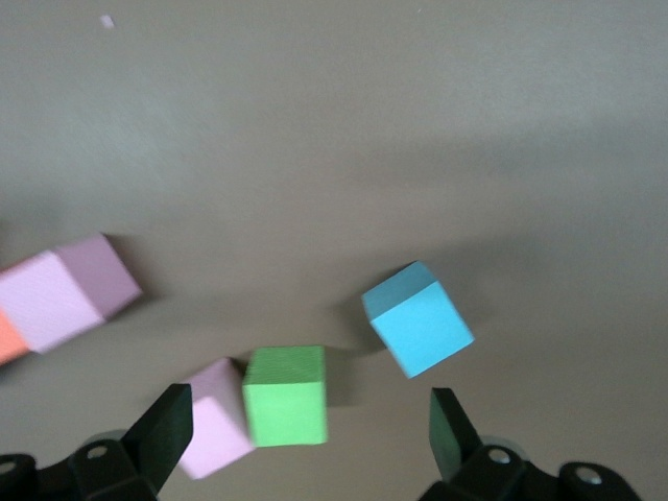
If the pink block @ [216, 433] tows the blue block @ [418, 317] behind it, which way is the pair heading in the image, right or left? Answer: left
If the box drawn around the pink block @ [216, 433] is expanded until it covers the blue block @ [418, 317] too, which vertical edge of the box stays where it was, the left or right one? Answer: left
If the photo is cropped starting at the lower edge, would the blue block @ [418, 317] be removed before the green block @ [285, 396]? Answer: no
